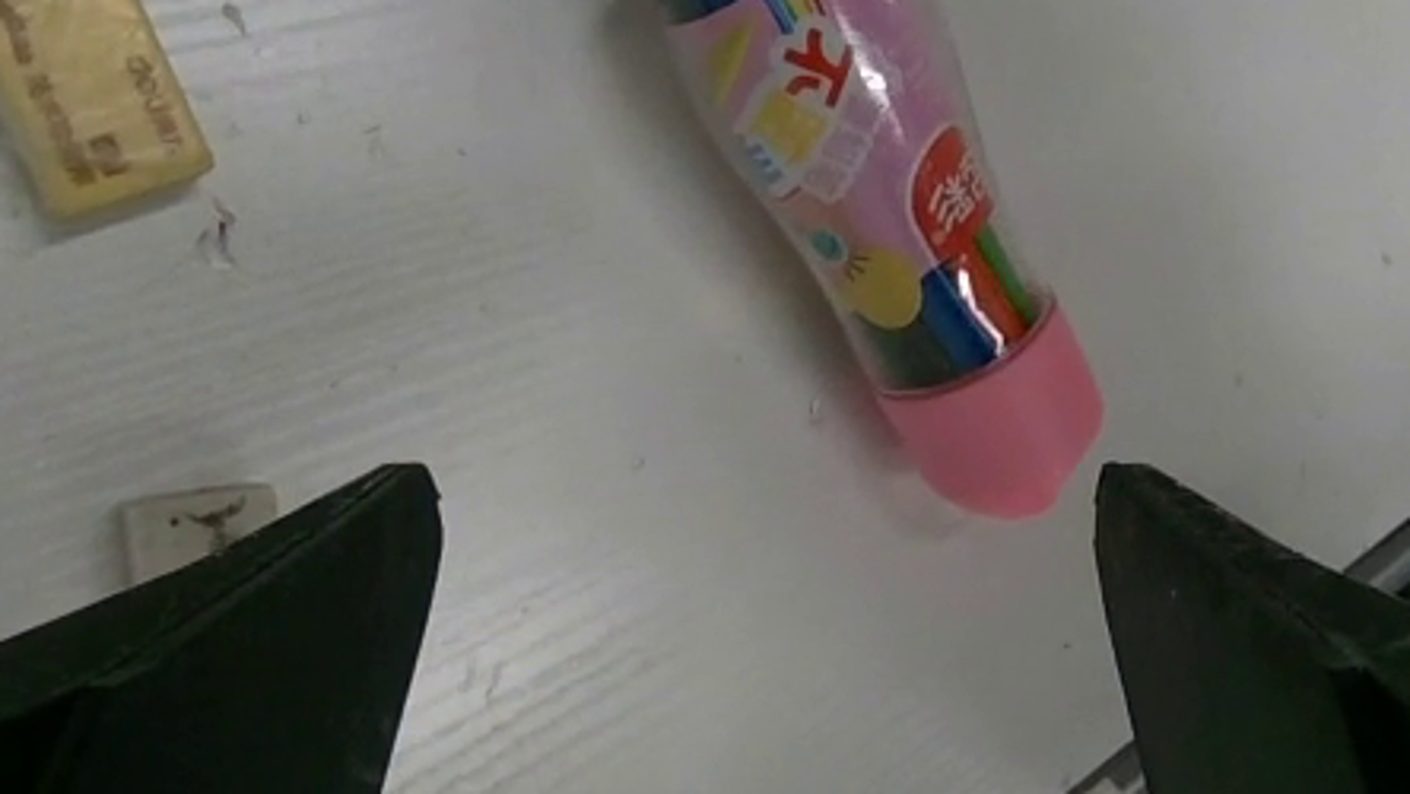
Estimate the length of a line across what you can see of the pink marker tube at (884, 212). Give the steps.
Actual size ≈ 4.0 cm
Opposite edges: (802, 254), (987, 161)
Size in pixels = sqrt((987 - 802)^2 + (254 - 161)^2) = 207 px
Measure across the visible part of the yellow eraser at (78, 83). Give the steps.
Actual size ≈ 2.3 cm
Opposite edges: (1, 119), (159, 46)
Size in pixels = sqrt((159 - 1)^2 + (119 - 46)^2) = 174 px
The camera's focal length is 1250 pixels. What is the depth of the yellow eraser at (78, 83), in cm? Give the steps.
Distance = focal length * actual size / size in pixels = 1250 * 2.3 / 174 = 16.5 cm
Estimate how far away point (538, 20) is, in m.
0.226
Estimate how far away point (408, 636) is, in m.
0.141
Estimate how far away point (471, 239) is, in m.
0.218
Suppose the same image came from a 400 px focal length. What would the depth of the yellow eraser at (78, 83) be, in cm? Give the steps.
Distance = focal length * actual size / size in pixels = 400 * 2.3 / 174 = 5.3 cm
